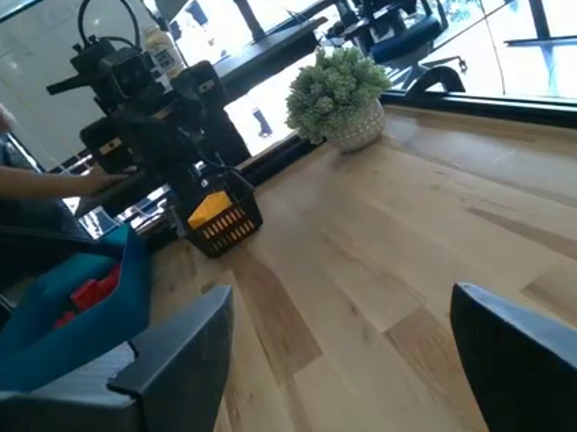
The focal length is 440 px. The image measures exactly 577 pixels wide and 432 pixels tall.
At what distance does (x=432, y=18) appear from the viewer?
3225 mm

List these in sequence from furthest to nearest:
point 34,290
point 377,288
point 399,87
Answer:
point 399,87
point 34,290
point 377,288

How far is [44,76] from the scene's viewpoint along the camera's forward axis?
112.88 inches

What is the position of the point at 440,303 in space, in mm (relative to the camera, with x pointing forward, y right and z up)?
(326, 114, -66)

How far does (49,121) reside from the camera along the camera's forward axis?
294.7 cm

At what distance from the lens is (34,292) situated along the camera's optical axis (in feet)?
2.286

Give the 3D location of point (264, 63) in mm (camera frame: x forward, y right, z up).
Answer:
(1098, -57, 376)

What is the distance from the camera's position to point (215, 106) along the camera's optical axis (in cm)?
60.9

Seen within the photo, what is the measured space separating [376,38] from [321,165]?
291.7 centimetres

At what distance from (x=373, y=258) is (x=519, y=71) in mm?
2974

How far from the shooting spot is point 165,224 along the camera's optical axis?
30.08 inches

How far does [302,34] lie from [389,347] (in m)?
0.969

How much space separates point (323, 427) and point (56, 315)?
572 mm

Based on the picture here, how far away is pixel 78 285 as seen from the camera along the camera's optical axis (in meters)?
0.722

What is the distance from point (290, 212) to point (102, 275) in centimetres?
34.3

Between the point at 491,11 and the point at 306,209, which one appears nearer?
the point at 306,209

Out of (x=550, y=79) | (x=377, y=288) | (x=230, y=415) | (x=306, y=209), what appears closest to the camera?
(x=230, y=415)

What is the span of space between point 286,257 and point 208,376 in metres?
0.419

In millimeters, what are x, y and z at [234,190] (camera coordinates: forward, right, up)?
(686, -82, 38)

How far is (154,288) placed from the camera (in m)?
0.620

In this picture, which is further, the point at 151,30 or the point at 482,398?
the point at 151,30

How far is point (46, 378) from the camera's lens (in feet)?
1.626

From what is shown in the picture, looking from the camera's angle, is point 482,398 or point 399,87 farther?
point 399,87
